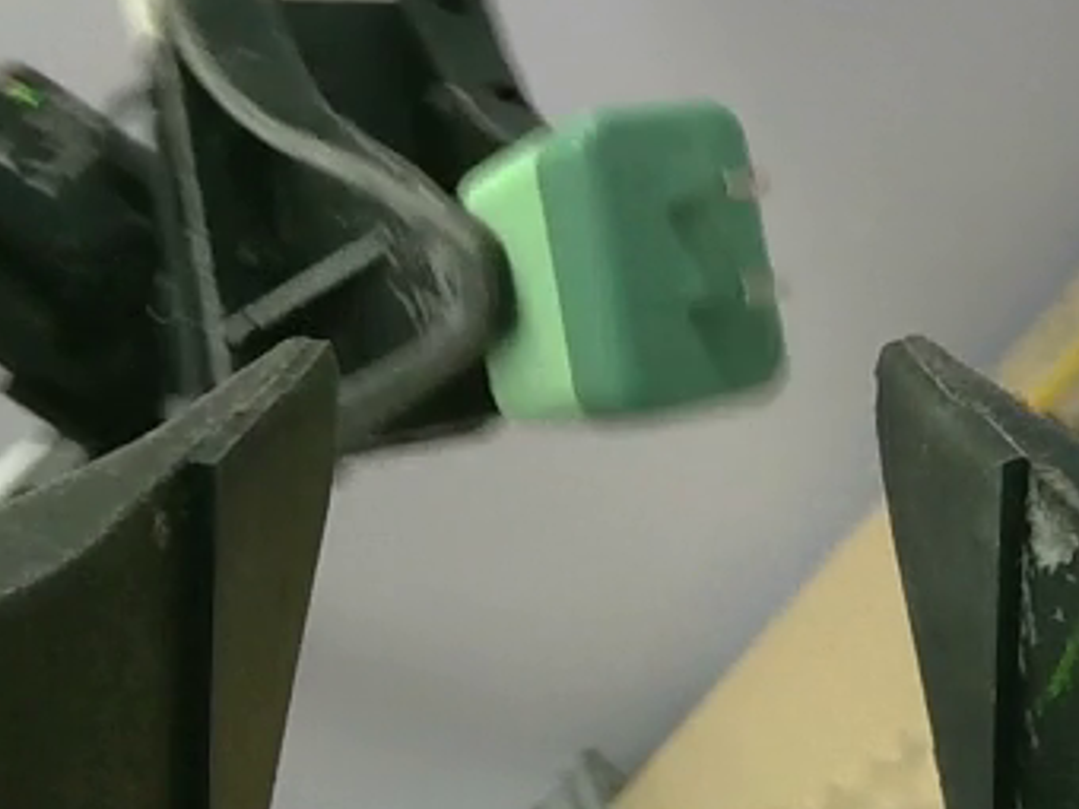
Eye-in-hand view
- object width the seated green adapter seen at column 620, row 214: 3.6 cm
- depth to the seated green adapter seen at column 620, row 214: 16.0 cm
